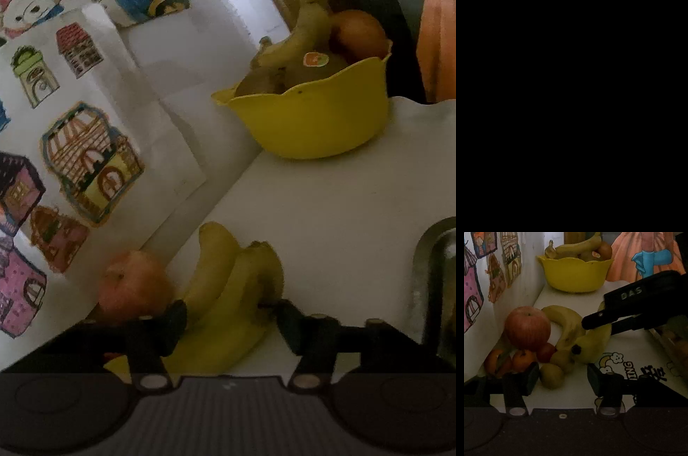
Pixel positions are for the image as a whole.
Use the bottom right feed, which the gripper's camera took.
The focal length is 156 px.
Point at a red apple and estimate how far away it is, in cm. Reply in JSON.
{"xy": [528, 327], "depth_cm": 19.0}
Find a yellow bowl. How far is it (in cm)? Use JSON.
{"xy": [574, 275], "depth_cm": 35.6}
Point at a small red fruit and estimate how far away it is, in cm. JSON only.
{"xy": [547, 353], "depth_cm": 19.5}
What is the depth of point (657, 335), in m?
0.230
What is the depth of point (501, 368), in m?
0.163
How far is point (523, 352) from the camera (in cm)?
18.3
